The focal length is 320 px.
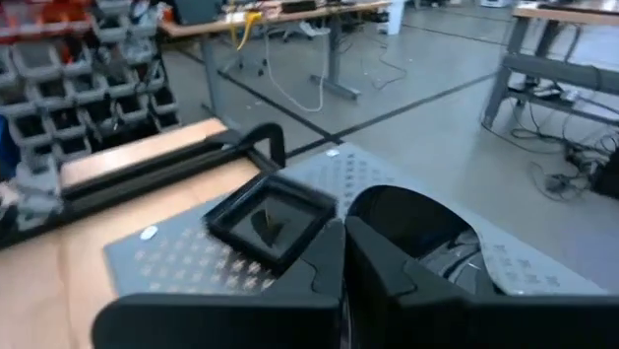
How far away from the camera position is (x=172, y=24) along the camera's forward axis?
1.846m

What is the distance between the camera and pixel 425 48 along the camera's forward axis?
404.3 cm

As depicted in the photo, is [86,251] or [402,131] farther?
[402,131]

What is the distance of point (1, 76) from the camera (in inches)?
59.20

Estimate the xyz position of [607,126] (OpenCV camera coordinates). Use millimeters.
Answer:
(1898, -304, 2014)

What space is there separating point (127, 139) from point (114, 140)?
6.9cm

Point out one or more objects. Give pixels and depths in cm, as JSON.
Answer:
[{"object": "round plate", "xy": [411, 218], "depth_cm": 24.4}]

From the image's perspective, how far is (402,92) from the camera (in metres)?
2.927

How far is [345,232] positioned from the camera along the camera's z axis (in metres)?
0.093

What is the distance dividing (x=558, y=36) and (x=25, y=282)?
3.166 meters

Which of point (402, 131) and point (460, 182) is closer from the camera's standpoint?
point (460, 182)

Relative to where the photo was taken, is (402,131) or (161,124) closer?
(161,124)

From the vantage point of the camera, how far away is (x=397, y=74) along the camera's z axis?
3.308 metres

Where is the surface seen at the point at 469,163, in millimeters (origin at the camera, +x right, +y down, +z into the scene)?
(1012, -71, 2005)

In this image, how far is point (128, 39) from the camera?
1.721 m

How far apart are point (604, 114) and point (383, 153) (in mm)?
1325

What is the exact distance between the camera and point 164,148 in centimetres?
58.5

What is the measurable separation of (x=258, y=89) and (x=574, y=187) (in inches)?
98.50
